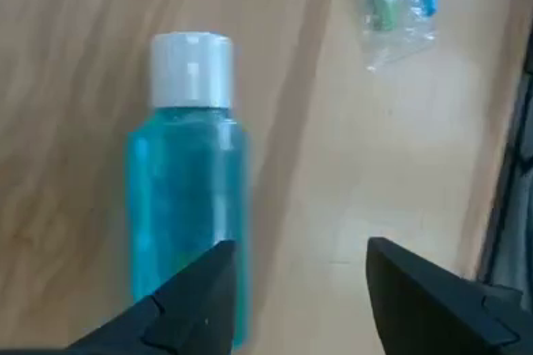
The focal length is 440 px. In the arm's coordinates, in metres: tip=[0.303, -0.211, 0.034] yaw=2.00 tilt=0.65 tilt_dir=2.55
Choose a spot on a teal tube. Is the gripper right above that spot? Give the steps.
Teal tube: pixel (185, 216)
Spot straight below the gripper: (225, 228)
Offset right in the picture ≈ -0.023 m
Offset up in the picture ≈ 0.008 m
Picture right, in the arm's axes = (cos(yaw), sin(yaw)) = (cos(2.00), sin(2.00)) = (-0.416, 0.909)
Picture up, in the arm's axes = (-sin(yaw), cos(yaw)) = (-0.909, -0.416)
Move = offset right × picture right + offset up × picture up = -0.023 × (-0.416, 0.909) + 0.008 × (-0.909, -0.416) = (0.002, -0.024) m
Target = tip + move = (0.303, -0.211) + (0.002, -0.024) = (0.305, -0.235) m
Length of the move = √(0.002² + (-0.024)²) = 0.024 m
Lined up (within 0.02 m)? 0.024 ≥ 0.02, so no
